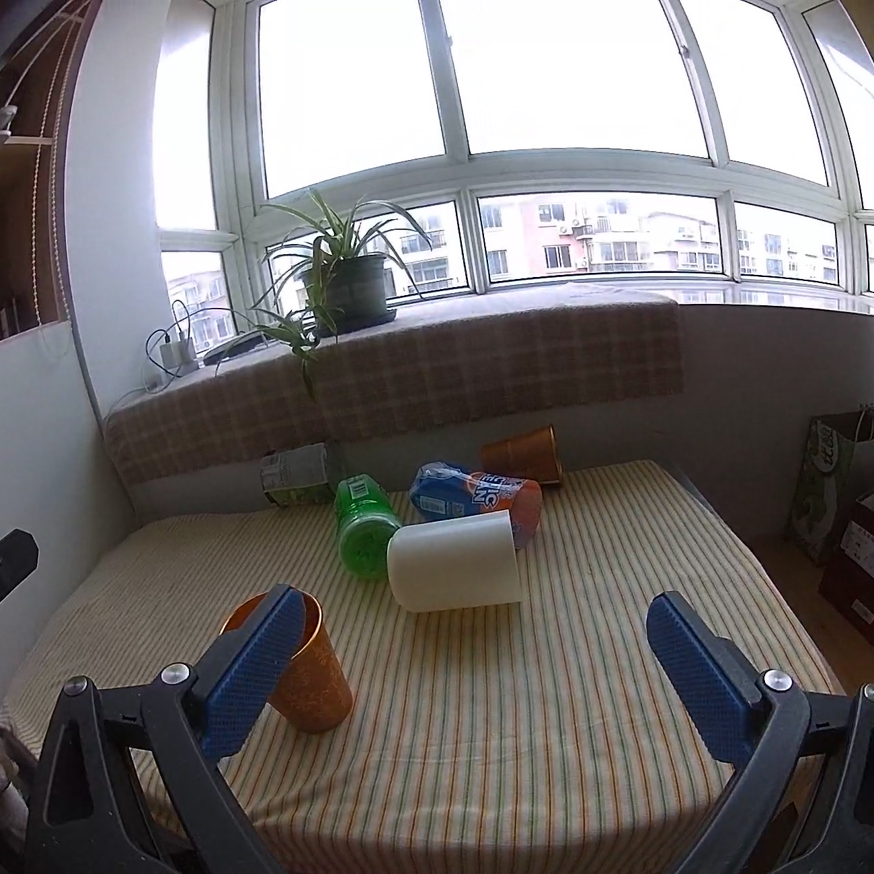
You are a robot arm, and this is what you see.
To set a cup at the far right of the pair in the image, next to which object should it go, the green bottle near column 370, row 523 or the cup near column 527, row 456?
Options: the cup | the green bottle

the cup

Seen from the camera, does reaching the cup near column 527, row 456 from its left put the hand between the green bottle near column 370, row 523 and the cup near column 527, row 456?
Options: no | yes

yes

